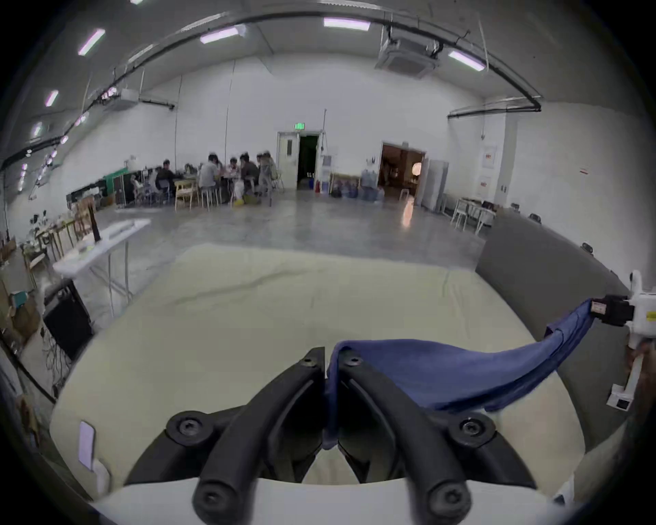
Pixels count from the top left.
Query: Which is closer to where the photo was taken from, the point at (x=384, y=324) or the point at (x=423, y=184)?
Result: I'd say the point at (x=384, y=324).
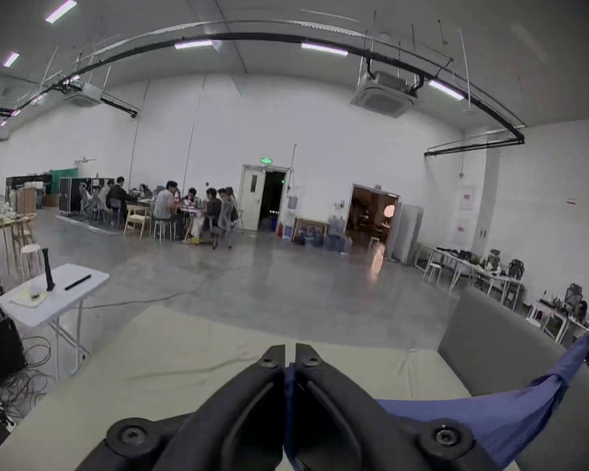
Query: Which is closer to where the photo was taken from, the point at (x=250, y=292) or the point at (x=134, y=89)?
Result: I'd say the point at (x=250, y=292).
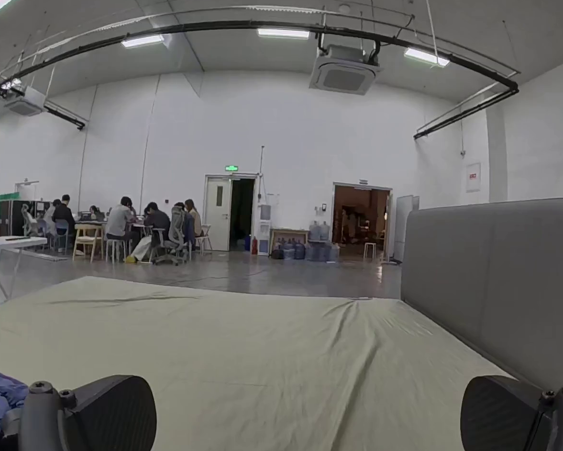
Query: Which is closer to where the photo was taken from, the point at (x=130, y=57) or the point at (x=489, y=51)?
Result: I'd say the point at (x=489, y=51).
